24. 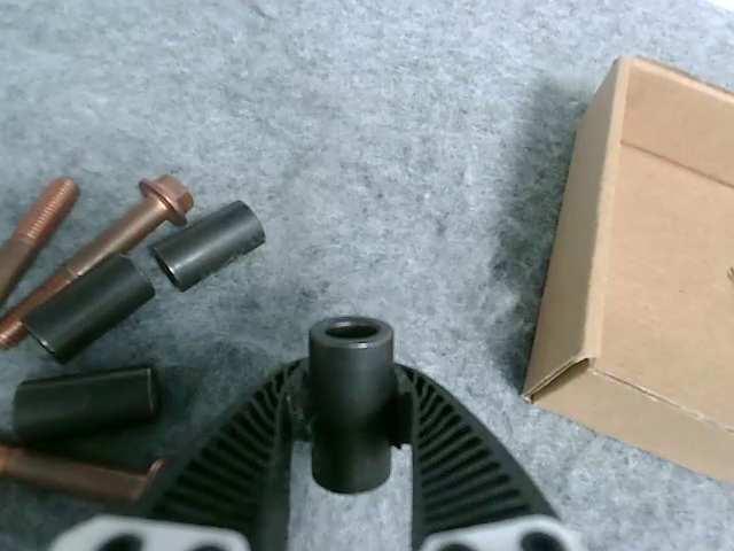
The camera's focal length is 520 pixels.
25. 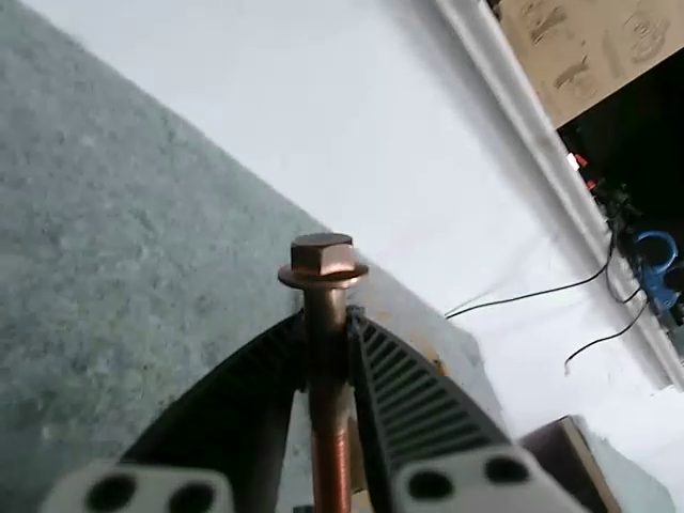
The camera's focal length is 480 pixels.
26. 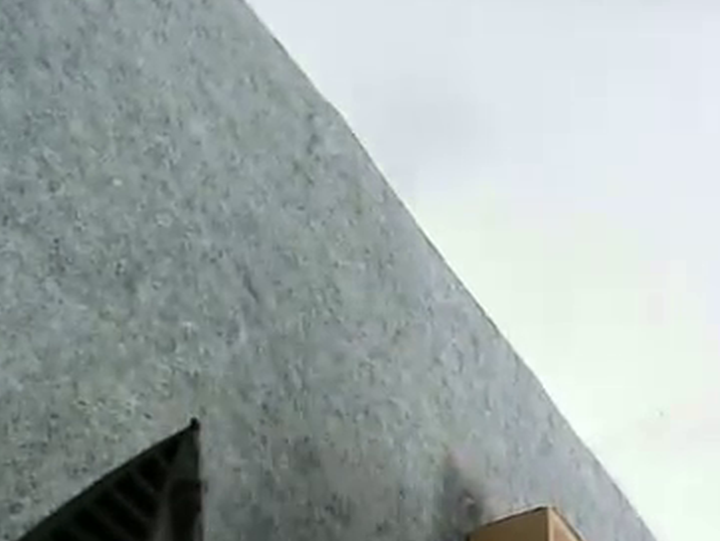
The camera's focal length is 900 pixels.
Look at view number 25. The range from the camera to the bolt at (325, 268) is 10.9 cm.
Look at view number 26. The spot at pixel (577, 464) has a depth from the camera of 61.9 cm.
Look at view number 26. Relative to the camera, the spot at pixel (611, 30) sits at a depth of 47.3 cm.
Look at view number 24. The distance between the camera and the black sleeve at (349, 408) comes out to 11.1 cm.
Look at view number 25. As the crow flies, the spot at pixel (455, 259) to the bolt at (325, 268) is 63.1 cm.
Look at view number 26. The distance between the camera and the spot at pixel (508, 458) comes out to 51.1 cm.
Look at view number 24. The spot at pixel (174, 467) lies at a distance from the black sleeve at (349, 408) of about 3.7 cm.
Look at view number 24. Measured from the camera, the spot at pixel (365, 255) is 19.3 cm away.
